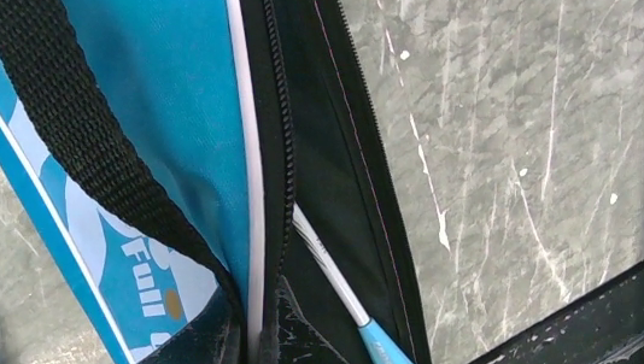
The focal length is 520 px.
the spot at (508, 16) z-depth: 0.41 m.
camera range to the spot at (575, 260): 0.47 m.
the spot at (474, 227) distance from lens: 0.42 m.
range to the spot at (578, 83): 0.45 m.
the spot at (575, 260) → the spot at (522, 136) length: 0.13 m.
